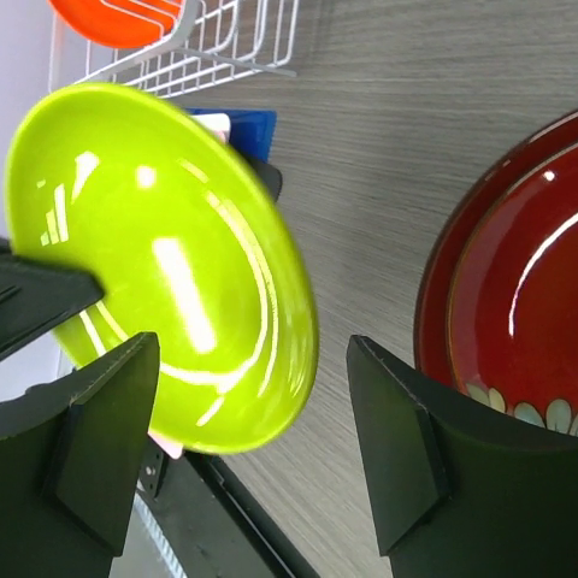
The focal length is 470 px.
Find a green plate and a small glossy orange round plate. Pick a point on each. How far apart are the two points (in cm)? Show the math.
Green plate: at (125, 193), depth: about 18.5 cm
Small glossy orange round plate: at (111, 23), depth: about 48.1 cm
Gap in the image plane: about 25.5 cm
Depth gap = 48.1 - 18.5 = 29.6 cm
Total distance = sqrt(gap in the image plane^2 + depth gap^2) = sqrt(25.5^2 + 29.6^2) = 39.1 cm
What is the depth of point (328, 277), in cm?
32.8
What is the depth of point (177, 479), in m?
0.48
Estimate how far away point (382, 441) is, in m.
0.11
